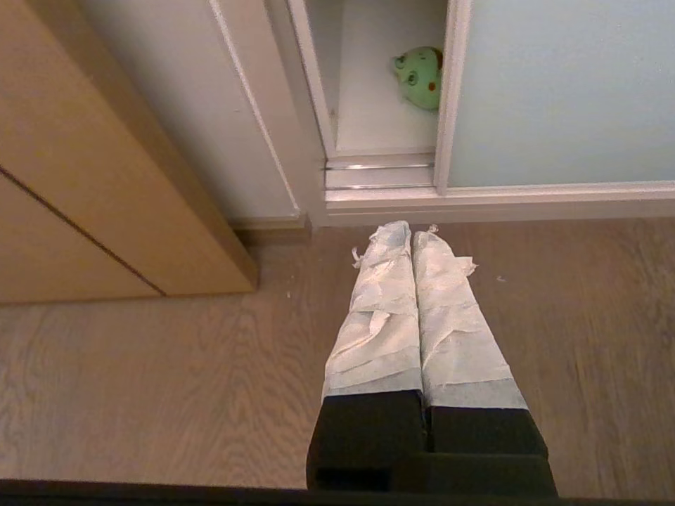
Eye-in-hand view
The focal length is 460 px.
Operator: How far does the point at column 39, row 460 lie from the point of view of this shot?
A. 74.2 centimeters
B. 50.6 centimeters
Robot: A
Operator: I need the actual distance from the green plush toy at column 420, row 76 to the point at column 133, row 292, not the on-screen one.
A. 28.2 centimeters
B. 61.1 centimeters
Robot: B
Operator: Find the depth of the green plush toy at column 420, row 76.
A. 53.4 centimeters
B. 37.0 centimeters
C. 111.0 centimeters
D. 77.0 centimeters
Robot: D
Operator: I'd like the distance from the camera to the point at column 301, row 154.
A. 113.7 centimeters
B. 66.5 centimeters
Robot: B
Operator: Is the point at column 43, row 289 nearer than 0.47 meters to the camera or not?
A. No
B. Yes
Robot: A
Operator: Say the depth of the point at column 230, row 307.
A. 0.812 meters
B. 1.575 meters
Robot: A
